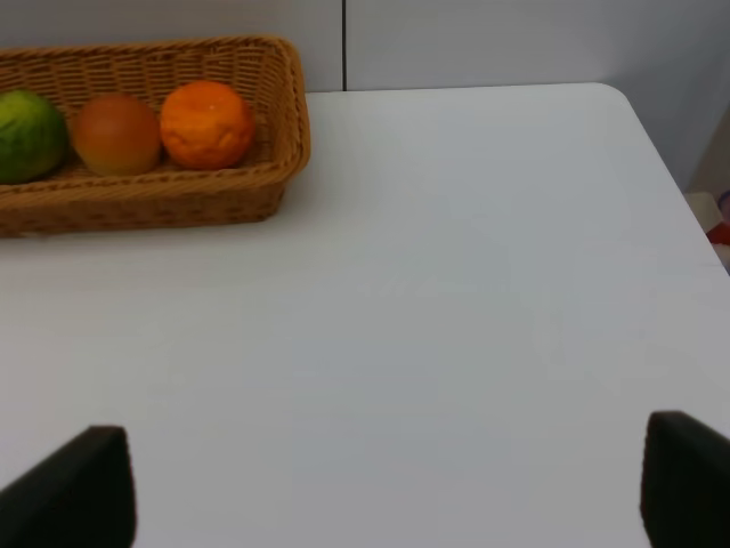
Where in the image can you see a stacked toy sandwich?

No stacked toy sandwich in view.

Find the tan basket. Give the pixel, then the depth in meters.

(148, 200), 0.49 meters

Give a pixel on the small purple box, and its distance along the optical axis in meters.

Not in this picture.

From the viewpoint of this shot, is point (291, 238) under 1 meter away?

Yes.

